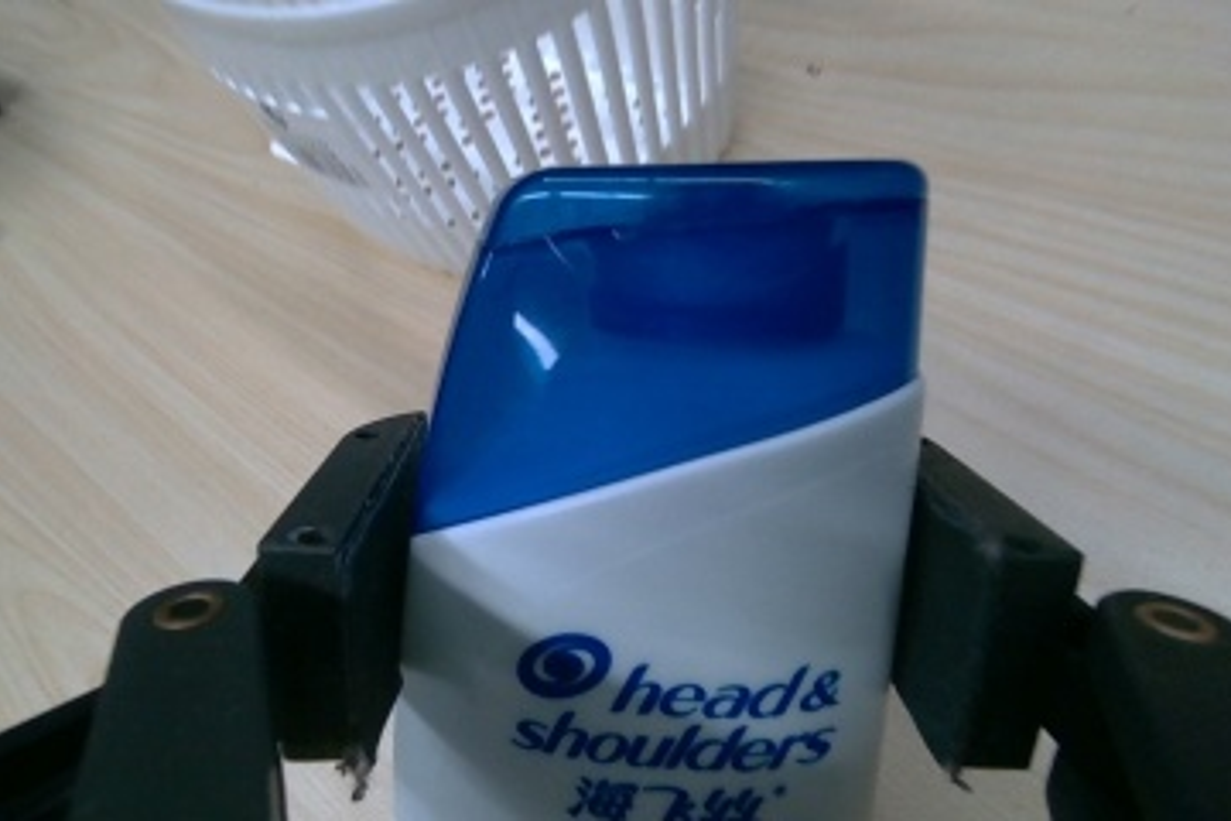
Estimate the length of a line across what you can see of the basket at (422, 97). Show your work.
Real span: about 12.4 cm
Edge pixels: (271, 135), (726, 135)
Apparent span = 726 - 271 = 455 px
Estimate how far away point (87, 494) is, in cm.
23.9
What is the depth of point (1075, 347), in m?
0.177
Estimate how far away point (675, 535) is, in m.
0.072
